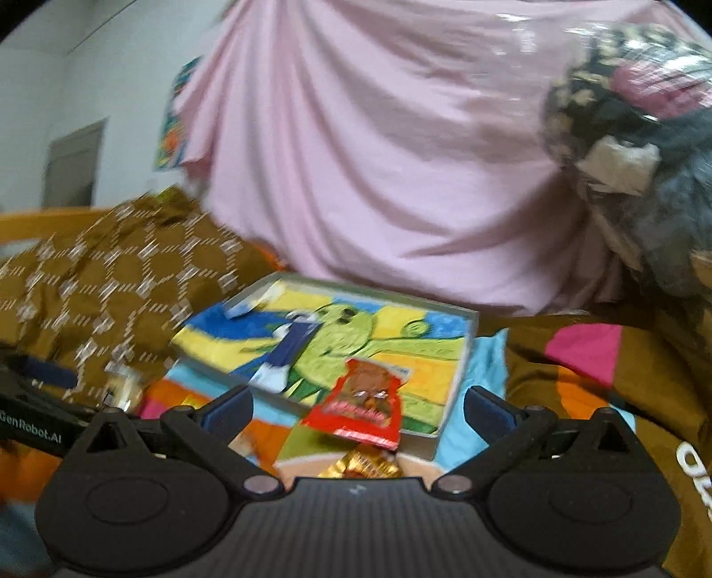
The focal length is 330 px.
**Question:** Check the photo: how much farther is the point at (530, 189) than the red packet seen at (362, 403)?
**Answer:** around 0.192 meters

**Question:** How far does the camera sit from the point at (197, 222)?
**Answer:** around 0.532 meters

**Question:** How far would I have to move to get from the point at (410, 382) to the red packet seen at (362, 403) in a straight line?
**Answer:** around 0.099 meters

